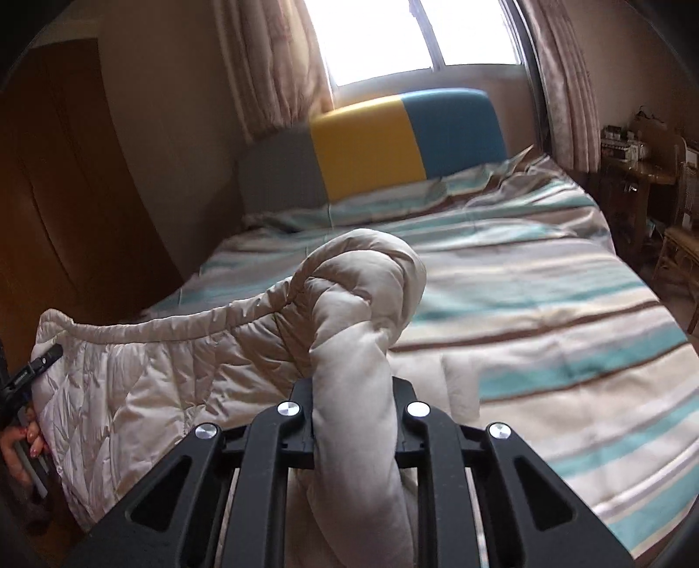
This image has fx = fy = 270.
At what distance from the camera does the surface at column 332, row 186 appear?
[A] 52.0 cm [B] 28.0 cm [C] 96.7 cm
[C]
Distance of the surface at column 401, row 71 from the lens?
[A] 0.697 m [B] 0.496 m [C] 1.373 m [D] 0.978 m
[D]
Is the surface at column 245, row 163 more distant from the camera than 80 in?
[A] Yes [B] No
[B]
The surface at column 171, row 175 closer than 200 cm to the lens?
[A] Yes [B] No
[A]
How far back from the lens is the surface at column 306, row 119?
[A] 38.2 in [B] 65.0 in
[A]
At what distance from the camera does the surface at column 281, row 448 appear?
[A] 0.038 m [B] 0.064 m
[B]
